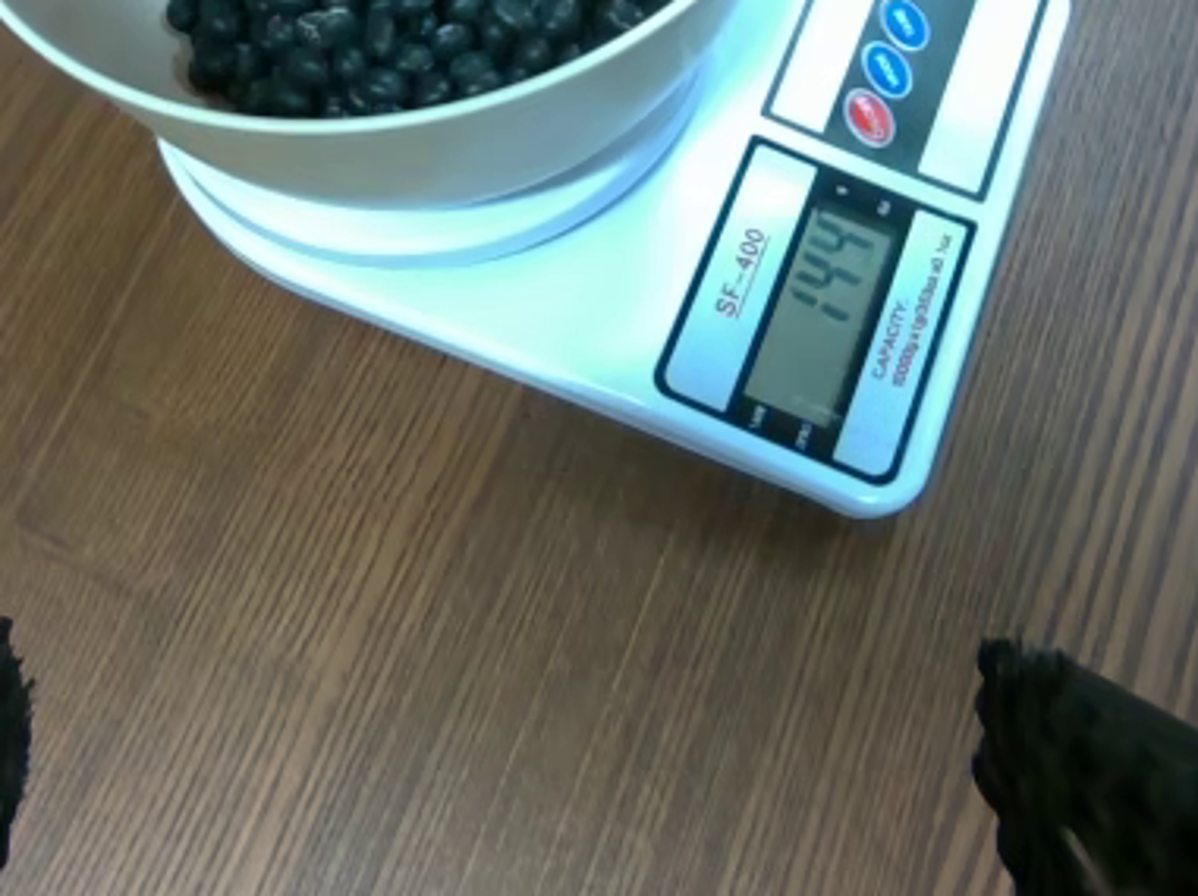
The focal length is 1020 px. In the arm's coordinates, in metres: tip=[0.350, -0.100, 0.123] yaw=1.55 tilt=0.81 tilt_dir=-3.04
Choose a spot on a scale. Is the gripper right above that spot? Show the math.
Scale: pixel (727, 287)
Going straight down, the gripper lands at: (597, 699)
Gap right in the image ≈ 0.031 m
Gap up in the image ≈ 0.088 m
Image right, in the arm's axes = (cos(yaw), sin(yaw)) = (cos(1.55), sin(1.55)) = (0.021, 1.000)
Image up, in the arm's axes = (-sin(yaw), cos(yaw)) = (-1.000, 0.021)
Move = gap right · image right + gap up · image up = 0.031 · (0.021, 1.000) + 0.088 · (-1.000, 0.021) = (-0.087, 0.033) m
Target = tip + move = (0.350, -0.100) + (-0.087, 0.033) = (0.263, -0.067) m
Distance to move = √((-0.087)² + 0.033²) = 0.093 m
Lined up (within 0.02 m)? 0.093 ≥ 0.02, so no
